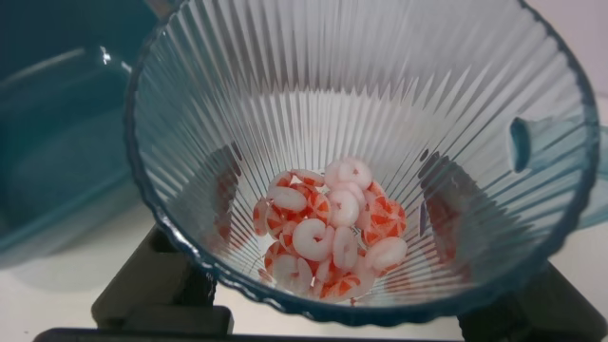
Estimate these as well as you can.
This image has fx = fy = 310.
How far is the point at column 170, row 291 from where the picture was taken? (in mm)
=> I'd say 68 mm.
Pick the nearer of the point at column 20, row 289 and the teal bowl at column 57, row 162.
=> The point at column 20, row 289 is closest.
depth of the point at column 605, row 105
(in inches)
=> Maybe 10.9 in.
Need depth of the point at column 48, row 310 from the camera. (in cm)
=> Depth: 19.0 cm.
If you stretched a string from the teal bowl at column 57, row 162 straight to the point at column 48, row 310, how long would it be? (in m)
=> I'd say 0.105 m.
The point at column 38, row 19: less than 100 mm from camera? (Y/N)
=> N
